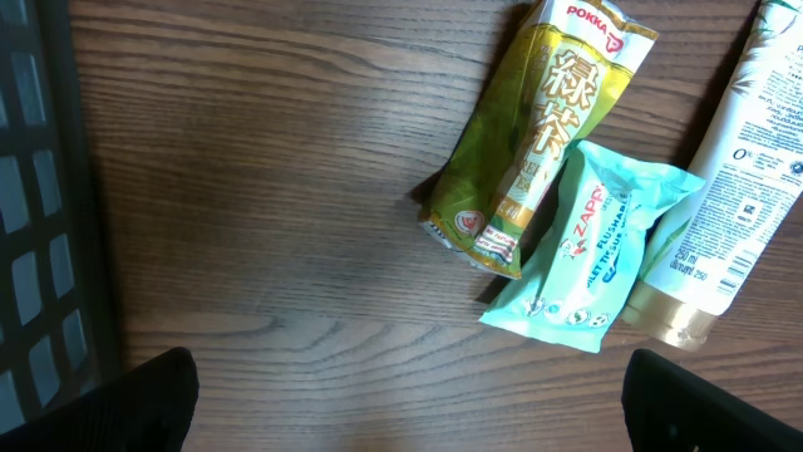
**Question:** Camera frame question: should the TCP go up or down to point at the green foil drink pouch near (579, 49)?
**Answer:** up

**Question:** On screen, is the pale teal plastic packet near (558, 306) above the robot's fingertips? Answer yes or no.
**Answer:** Yes

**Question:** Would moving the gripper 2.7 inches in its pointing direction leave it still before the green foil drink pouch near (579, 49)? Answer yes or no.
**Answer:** Yes

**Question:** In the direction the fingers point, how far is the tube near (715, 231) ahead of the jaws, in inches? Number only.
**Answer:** 4.8

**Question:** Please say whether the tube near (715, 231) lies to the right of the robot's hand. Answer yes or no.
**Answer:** Yes

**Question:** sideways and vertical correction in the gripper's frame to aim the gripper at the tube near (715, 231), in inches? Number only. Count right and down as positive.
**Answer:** 6.6, 1.0

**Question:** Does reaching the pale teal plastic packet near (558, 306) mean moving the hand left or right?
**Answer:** right

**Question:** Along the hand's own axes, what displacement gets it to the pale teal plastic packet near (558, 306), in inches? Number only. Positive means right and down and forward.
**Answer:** 3.5, 2.8, 4.6

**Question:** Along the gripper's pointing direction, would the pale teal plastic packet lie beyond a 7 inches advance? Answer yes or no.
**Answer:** No

